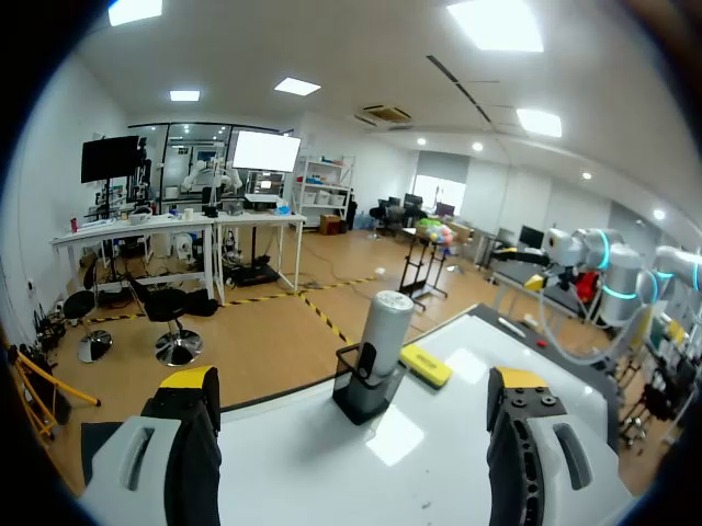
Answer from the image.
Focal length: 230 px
Along the camera's viewing axis, the surface at x=535, y=182 is 10.9 feet out.
Taking the surface at x=357, y=398 as the reference, the surface at x=431, y=298 is farther away by 8.0 feet.
The depth of the surface at x=307, y=137 is 13.8 feet.
Comparing how far the surface at x=335, y=167 and the surface at x=479, y=432 are from the camera, the nearer is the surface at x=479, y=432.
